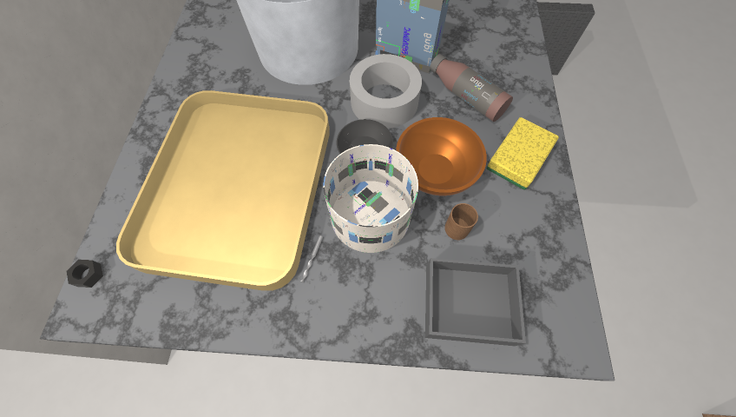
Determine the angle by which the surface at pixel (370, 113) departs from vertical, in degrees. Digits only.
0

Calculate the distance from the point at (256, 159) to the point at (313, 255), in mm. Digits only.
183

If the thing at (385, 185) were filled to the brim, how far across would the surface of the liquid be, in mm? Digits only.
111

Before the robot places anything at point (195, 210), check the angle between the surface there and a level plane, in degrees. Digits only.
0

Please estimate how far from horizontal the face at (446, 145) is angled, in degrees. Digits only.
37

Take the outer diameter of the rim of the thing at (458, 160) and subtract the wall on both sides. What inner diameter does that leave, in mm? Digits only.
117

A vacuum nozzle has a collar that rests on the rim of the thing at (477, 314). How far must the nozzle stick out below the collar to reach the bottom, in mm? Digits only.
32

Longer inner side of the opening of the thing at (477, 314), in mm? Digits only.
102

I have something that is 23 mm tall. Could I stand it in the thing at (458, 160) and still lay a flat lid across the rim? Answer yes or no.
yes

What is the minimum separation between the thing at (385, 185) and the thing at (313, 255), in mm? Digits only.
18

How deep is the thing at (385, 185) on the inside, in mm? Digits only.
89

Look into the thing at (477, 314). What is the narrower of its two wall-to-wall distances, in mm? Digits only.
84

